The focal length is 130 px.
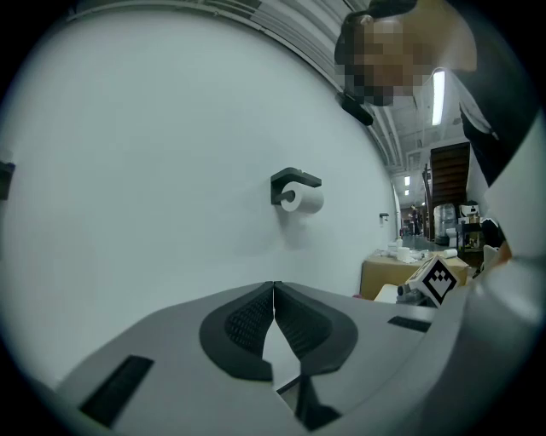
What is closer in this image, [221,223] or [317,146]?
[221,223]

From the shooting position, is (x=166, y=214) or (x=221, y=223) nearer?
(x=166, y=214)

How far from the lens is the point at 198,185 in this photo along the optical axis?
30.3cm

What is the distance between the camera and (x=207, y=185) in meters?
0.317

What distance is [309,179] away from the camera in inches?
16.05

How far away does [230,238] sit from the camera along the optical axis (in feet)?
1.122

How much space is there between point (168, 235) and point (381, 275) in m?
1.247

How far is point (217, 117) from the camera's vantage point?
0.336 m

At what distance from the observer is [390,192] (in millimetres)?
2584

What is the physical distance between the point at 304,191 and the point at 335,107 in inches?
53.42

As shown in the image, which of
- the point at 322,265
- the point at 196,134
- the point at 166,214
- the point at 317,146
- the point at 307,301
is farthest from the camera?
the point at 317,146

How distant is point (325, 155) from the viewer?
68.3cm

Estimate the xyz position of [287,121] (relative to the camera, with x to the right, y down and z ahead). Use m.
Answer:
(0.072, -0.463, 0.523)

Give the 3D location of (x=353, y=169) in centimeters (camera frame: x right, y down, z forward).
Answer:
(69.3, -41.7, 95.0)

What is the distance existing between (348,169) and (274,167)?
0.747 metres

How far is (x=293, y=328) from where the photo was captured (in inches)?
3.06

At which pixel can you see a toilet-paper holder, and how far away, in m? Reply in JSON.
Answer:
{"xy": [277, 189], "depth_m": 0.438}

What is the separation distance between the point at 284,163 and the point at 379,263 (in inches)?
39.36
